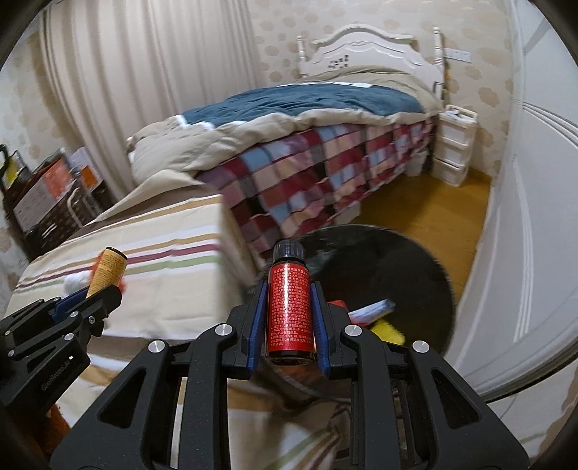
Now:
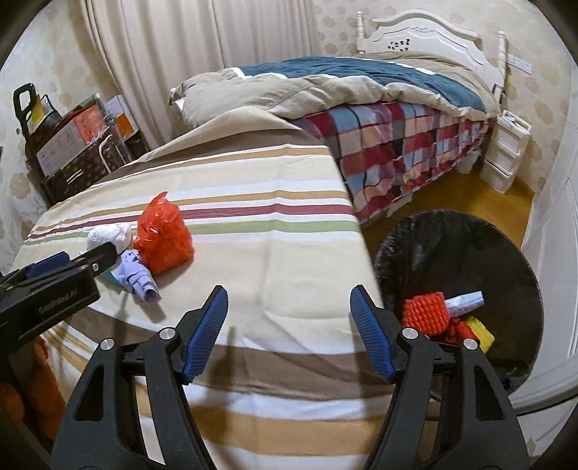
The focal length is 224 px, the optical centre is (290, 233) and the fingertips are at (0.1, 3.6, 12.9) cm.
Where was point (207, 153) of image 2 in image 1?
[140, 212]
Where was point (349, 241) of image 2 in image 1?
[207, 270]
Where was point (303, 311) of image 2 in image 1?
[172, 316]
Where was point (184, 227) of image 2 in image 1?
[122, 270]
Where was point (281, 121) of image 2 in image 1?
[187, 179]
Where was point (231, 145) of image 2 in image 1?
[156, 204]
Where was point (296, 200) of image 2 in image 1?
[183, 245]
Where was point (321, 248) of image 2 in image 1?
[189, 276]
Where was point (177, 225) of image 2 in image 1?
[116, 270]
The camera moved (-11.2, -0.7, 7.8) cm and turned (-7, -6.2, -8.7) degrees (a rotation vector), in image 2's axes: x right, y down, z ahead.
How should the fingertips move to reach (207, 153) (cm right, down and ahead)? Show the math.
In image 1: (140, 212)
Lens distortion: too large to triangulate
Depth ≈ 29.5 cm
Right of the camera ≈ -12.0 cm
Down from the camera ≈ -11.7 cm
From the fingertips = (right, down, depth) - fingertips = (-12.0, -11.7, 29.5) - (0.1, 3.6, 12.9) = (-12.1, -15.3, 16.6) cm
Would closing now pinch that exact spot? no
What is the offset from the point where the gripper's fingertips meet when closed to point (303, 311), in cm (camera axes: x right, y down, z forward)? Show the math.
In image 1: (172, 316)
Lens distortion: too large to triangulate
Depth ≈ 13.0 cm
Right of the camera ≈ 0.8 cm
Down from the camera ≈ 4.7 cm
From the fingertips = (right, down, depth) - fingertips = (0.8, 4.7, 13.0) - (0.1, 3.6, 12.9) = (0.7, 1.1, 0.1) cm
Would closing now pinch that exact spot? maybe
